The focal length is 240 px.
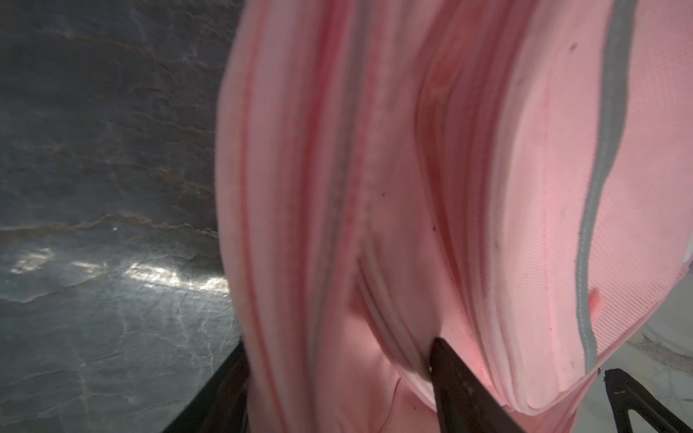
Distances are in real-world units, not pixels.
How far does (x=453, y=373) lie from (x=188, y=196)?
11.0 centimetres

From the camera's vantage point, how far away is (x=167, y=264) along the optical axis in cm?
9.8

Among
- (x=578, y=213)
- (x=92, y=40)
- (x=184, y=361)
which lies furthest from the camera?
(x=184, y=361)

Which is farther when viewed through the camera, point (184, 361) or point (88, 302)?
point (184, 361)

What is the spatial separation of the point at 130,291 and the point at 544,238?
157 mm

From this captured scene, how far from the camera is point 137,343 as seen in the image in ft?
0.335

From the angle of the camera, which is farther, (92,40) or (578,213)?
(578,213)

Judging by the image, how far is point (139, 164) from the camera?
84 millimetres

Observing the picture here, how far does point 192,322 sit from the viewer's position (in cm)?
11.0

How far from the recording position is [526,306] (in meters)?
0.092

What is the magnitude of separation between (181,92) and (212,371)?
122 millimetres

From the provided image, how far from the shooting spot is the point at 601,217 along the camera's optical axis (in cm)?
9.4

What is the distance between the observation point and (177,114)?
0.085 meters

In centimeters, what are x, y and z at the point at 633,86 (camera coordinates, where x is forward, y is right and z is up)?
(7.4, 8.6, 3.7)

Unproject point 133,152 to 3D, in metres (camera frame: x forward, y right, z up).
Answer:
(0.082, -0.075, 0.020)

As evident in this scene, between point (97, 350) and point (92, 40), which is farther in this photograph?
point (97, 350)

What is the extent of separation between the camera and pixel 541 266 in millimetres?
89

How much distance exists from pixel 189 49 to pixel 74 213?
0.064 metres

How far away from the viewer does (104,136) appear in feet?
0.255

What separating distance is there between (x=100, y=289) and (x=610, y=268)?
21.2 centimetres

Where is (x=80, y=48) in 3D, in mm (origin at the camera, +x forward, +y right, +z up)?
(69, -78, 44)

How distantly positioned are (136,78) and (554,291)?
16.9 cm

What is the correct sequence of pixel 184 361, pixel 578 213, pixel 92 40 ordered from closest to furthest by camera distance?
pixel 92 40, pixel 578 213, pixel 184 361
